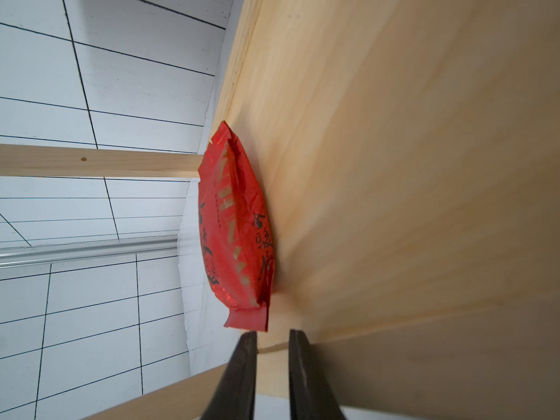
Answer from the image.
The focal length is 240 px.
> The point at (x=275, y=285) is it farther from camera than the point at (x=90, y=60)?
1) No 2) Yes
1) No
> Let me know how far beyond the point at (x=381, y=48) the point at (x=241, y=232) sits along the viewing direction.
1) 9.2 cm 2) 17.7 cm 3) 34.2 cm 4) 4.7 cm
4) 4.7 cm
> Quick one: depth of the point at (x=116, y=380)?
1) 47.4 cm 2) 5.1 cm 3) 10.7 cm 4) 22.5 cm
1) 47.4 cm
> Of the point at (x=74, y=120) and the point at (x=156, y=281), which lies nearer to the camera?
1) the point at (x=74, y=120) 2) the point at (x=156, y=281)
1) the point at (x=74, y=120)
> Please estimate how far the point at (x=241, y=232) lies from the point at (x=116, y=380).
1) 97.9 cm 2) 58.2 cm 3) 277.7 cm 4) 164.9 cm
2) 58.2 cm
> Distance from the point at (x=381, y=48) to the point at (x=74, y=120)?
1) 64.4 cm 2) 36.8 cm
2) 36.8 cm
